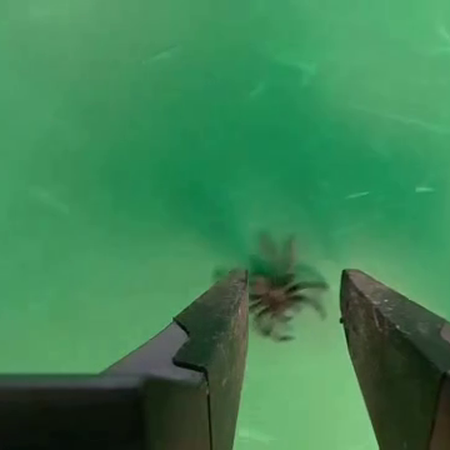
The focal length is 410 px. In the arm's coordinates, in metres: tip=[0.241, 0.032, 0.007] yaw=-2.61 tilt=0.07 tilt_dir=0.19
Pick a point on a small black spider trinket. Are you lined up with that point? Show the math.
Small black spider trinket: pixel (280, 290)
Where the gripper would land: (306, 270)
Gap right in the picture ≈ -0.008 m
Gap up in the picture ≈ -0.008 m
Picture right, in the arm's axes = (cos(yaw), sin(yaw)) = (cos(-2.61), sin(-2.61)) = (-0.862, -0.507)
Picture up, in the arm's axes = (-sin(yaw), cos(yaw)) = (0.507, -0.862)
Move = gap right × picture right + gap up × picture up = -0.008 × (-0.862, -0.507) + (-0.008) × (0.507, -0.862) = (0.003, 0.011) m
Target = tip + move = (0.241, 0.032) + (0.003, 0.011) = (0.244, 0.043) m
Distance to move = √(0.003² + 0.011²) = 0.011 m
Lined up (within 0.02 m)? 0.011 < 0.02, so yes
